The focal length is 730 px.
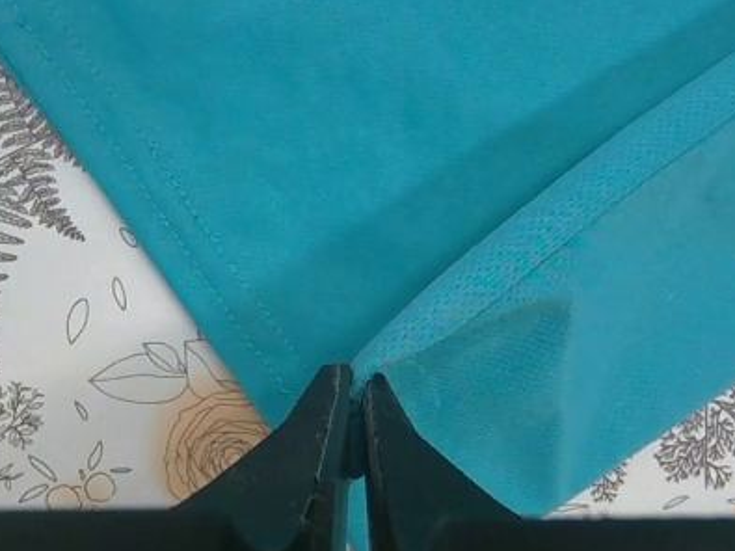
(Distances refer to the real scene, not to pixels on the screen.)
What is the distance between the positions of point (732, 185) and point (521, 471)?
0.09m

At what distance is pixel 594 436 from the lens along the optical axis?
7.76 inches

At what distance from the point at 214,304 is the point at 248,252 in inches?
0.65

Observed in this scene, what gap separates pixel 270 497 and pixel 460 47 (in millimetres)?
148

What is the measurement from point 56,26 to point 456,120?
0.352ft

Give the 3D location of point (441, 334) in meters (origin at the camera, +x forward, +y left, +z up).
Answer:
(0.178, -0.018, -0.014)

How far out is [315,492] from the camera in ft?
0.27

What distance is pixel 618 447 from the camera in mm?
200

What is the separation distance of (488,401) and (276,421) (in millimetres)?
56

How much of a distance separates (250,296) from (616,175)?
100 mm

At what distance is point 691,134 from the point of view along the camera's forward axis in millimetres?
188

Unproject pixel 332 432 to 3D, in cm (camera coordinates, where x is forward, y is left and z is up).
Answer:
(10.6, 0.5, -2.3)

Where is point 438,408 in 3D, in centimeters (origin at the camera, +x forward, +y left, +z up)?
(18.7, -1.8, -3.4)

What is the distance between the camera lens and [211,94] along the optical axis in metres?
0.19

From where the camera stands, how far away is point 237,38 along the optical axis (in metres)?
0.19

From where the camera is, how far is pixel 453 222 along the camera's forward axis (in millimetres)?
196

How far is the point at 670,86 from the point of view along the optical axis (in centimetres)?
19.8

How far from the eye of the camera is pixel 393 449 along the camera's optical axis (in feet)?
0.32
